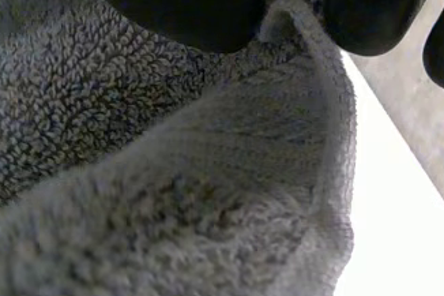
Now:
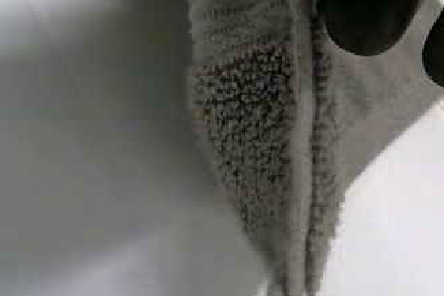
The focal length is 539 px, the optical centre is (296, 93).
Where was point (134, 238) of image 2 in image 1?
out of view
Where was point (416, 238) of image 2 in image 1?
out of view
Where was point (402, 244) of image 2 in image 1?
out of view
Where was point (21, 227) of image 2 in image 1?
out of view
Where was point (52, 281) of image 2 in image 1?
out of view
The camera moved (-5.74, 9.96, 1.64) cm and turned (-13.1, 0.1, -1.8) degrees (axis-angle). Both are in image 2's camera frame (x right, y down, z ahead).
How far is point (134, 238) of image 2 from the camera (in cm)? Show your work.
Same point in image 1: out of view, so can't triangulate
Depth by eye ≈ 17.2 cm
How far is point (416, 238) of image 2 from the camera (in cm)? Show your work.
Same point in image 1: out of view, so can't triangulate
Depth by eye ≈ 28.9 cm
